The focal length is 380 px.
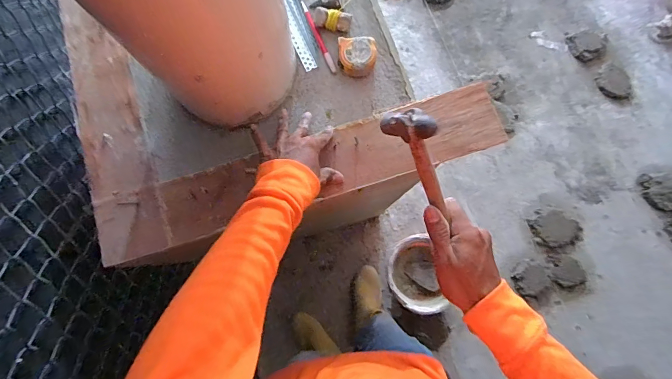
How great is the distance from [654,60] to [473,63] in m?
0.69

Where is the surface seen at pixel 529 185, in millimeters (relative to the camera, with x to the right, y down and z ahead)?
(710, -20, 1467)

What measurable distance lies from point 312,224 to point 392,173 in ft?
2.58

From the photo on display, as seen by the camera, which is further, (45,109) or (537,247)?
(537,247)

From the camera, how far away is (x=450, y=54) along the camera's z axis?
153.6 cm

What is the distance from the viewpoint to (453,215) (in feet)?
1.48

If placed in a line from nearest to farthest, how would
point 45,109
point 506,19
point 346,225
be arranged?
point 45,109 < point 346,225 < point 506,19

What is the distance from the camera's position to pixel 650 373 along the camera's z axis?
55.74 inches

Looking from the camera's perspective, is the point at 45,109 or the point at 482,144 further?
the point at 45,109

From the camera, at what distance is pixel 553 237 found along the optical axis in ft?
4.66

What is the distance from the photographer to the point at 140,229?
59.6 cm

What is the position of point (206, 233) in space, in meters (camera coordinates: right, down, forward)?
(-0.209, 0.069, 0.606)

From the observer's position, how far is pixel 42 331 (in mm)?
590

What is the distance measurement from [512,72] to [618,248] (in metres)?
0.73

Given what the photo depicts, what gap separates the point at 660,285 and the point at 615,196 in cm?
33.6

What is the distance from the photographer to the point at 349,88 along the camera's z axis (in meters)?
0.65

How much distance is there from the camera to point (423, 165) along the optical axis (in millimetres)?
435

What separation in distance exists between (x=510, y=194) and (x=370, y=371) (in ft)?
3.58

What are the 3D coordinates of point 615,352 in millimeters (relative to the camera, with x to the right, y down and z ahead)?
(960, 556, 1422)

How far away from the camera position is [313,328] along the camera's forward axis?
1.27 m

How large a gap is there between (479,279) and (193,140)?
1.685 feet

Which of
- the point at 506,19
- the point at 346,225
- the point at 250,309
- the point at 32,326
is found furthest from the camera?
the point at 506,19

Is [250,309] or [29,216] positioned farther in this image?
[29,216]
